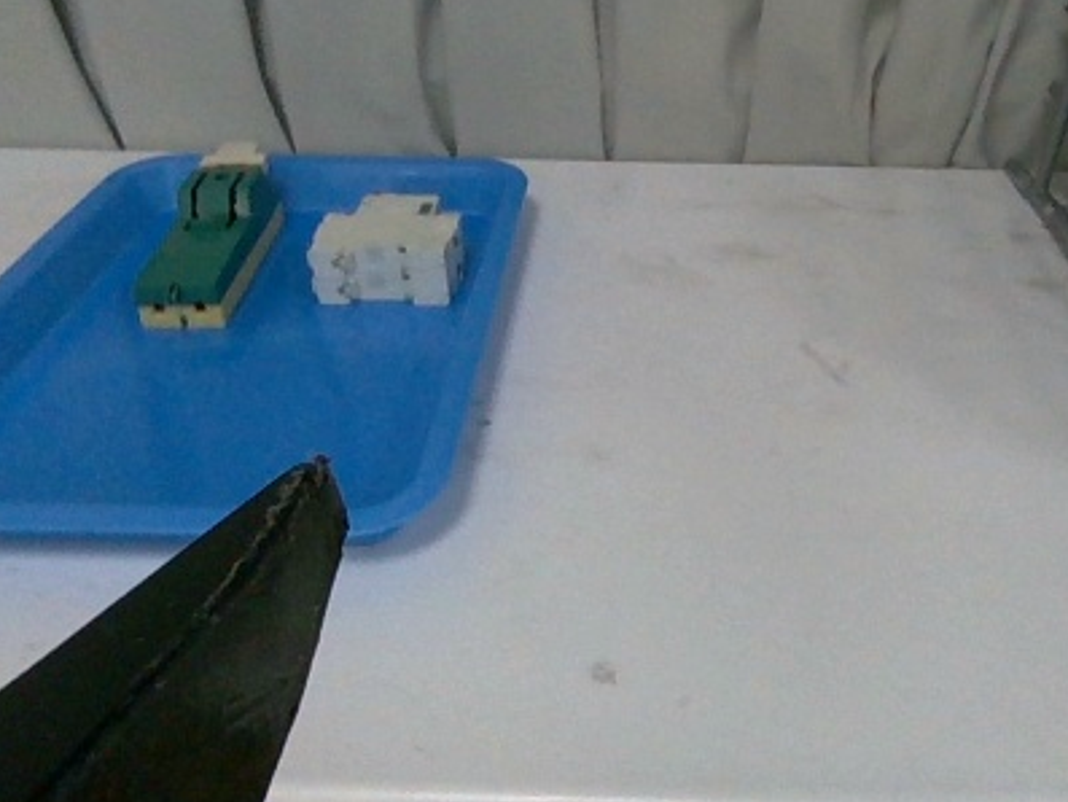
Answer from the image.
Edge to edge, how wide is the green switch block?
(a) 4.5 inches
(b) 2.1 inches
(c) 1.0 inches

b

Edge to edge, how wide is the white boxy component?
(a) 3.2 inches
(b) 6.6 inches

a

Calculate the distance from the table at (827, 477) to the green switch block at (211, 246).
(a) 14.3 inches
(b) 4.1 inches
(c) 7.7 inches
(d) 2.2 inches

a

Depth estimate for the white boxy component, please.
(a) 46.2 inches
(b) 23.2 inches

b

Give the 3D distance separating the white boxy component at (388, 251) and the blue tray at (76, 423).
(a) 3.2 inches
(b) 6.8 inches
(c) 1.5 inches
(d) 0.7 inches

b

